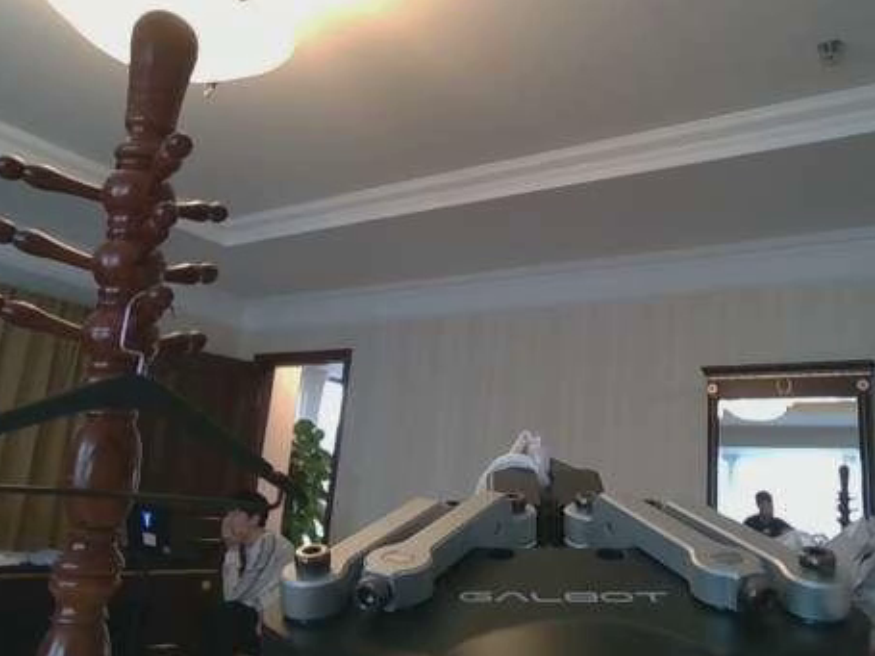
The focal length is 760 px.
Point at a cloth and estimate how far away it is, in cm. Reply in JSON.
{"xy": [250, 583], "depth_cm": 359.1}
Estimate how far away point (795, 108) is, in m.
2.67
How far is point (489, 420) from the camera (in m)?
4.26
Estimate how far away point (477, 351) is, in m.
4.43
